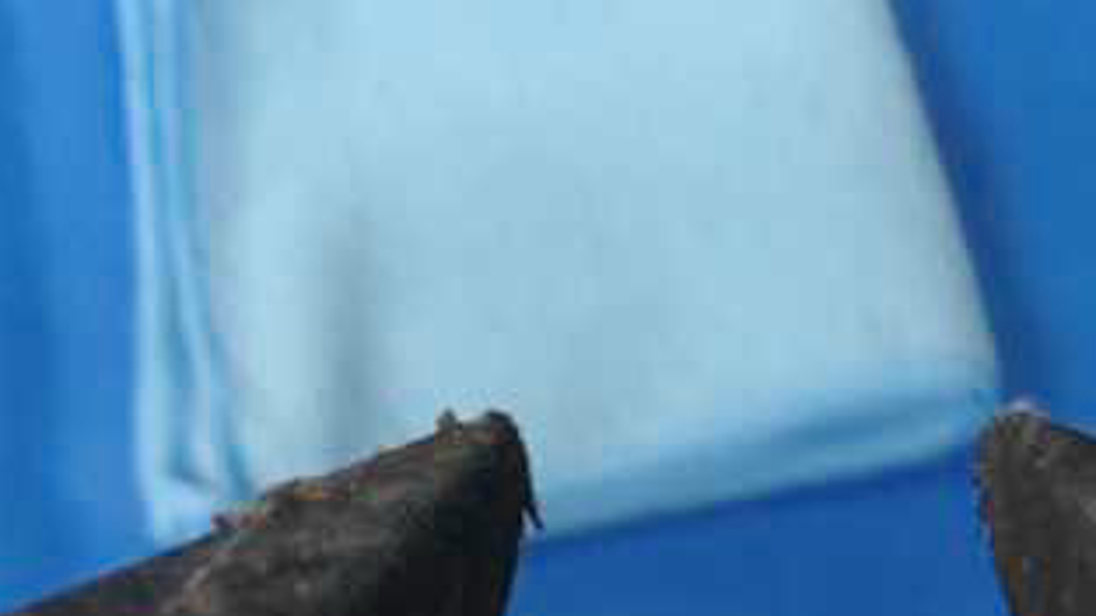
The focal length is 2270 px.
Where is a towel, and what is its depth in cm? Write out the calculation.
Pixel: (523, 120)
Endpoints: (138, 252), (917, 92)
Size in the image = sqrt((917 - 138)^2 + (252 - 92)^2) = 795 px
True size: about 14.5 cm
Distance from the camera = focal length * true size / size in the image = 2270 * 14.5 / 795 = 41.4 cm
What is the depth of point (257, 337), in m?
0.40
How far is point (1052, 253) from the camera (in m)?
0.41
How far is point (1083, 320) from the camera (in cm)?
40.6
